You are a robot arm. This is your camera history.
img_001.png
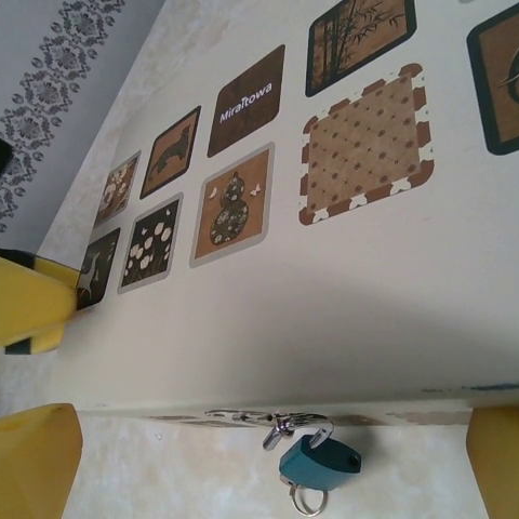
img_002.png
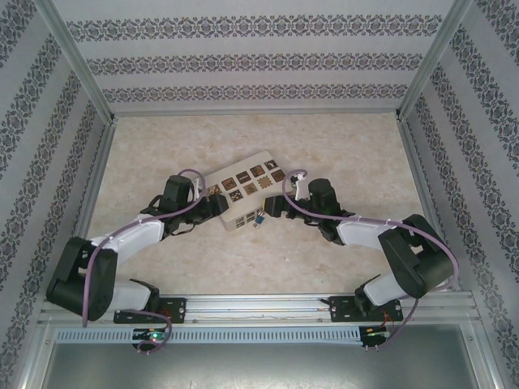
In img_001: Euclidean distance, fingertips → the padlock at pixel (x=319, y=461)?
7.1 centimetres.

